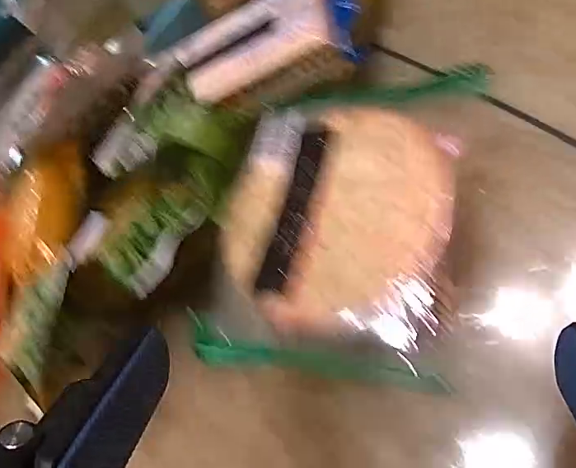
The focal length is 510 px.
Question: Can you tell how far the green-edged cracker packet seen at (351, 222) is from the camera? Report lengths in cm. Answer in JSON.
Answer: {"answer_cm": 14}

Question: depth from camera for the spot at (185, 284)
Report lengths in cm. Answer in JSON.
Answer: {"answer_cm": 23}

Question: I'd like to know which is nearer the camera: the spot at (203, 460) or the spot at (567, 238). Answer in JSON.
Answer: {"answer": "spot at (567, 238)"}

Question: Estimate the distance between the camera and the spot at (531, 342). Report lengths in cm. Answer in JSON.
Answer: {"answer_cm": 14}

Question: Who is nearer to the camera, the spot at (35, 13) or the spot at (345, 300)? Answer in JSON.
Answer: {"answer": "spot at (345, 300)"}

Question: what depth is the spot at (64, 210) at
Report lengths in cm. Answer in JSON.
Answer: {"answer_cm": 23}

Question: Any idea how far the spot at (203, 460) is from the green-edged cracker packet seen at (351, 222)? Report lengths in cm. Answer in JSON.
Answer: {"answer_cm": 11}

Question: In the actual world, the spot at (35, 13) is how far from the spot at (531, 342)? Report lengths in cm. Answer in JSON.
Answer: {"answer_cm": 59}

